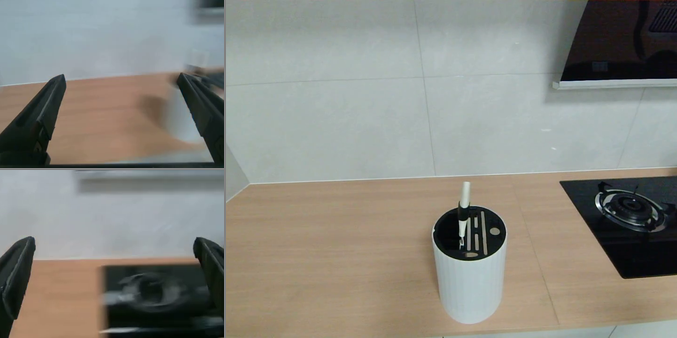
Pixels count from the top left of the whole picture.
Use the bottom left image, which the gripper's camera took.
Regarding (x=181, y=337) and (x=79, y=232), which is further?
(x=79, y=232)

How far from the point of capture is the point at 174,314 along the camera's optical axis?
0.688m

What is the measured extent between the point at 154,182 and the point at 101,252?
37.1 cm

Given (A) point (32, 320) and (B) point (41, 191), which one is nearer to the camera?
(A) point (32, 320)

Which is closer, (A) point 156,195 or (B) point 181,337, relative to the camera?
(B) point 181,337

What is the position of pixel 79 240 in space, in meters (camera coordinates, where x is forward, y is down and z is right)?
(0.933, -0.059, -0.146)

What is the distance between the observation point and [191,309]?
0.710 m

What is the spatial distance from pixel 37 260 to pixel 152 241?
0.521 meters

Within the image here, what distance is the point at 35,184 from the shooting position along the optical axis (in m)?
0.806

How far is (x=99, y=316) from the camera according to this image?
0.661 metres

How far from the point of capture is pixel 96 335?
59.6 centimetres

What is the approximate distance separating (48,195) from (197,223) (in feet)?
2.131

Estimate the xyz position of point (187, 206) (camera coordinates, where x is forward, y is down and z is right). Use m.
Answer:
(0.915, -0.203, 0.317)

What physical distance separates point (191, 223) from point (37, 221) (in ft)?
2.186

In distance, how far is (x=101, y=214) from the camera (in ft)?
2.917

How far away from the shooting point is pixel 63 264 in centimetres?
92.4

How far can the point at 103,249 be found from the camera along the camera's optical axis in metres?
0.966
